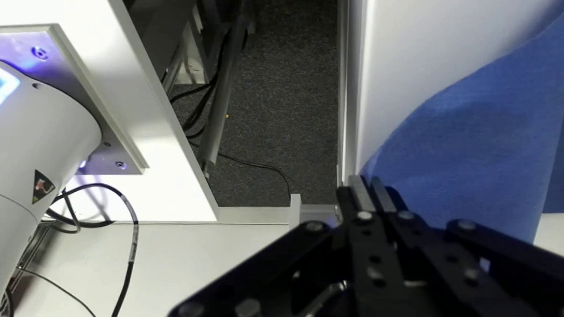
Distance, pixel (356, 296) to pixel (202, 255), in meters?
The distance is about 2.09 meters.

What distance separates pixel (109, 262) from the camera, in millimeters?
Around 1891 millimeters.

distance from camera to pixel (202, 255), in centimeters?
205 centimeters or so.

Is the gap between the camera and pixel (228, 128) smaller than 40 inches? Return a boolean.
false

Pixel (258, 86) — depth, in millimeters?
It's 1420 millimeters away.

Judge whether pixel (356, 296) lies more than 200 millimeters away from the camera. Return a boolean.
false

